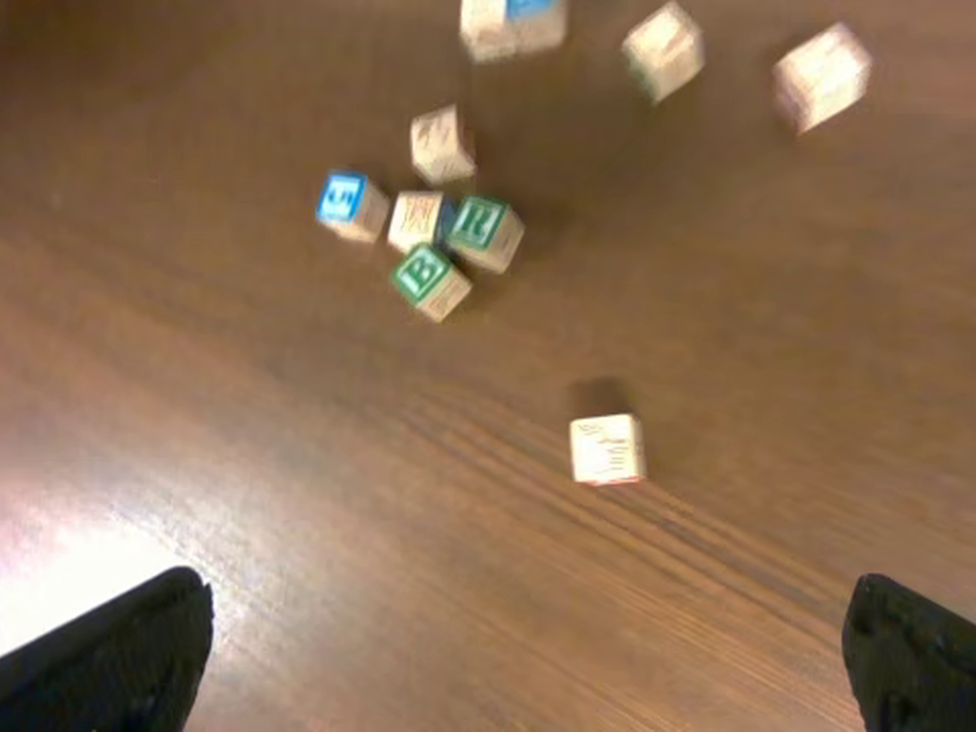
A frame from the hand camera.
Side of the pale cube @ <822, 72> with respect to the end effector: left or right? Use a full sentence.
With the gripper as reference, the pale cube @ <822, 72> sits to the right.
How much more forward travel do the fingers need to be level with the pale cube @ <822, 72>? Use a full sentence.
Along the gripper's pointing direction, the pale cube @ <822, 72> lies ahead of the fingertips by 0.300 meters.
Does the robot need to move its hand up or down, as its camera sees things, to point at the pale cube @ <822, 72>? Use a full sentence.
Seen from the hand camera, aiming at the pale cube @ <822, 72> calls for a shift up.
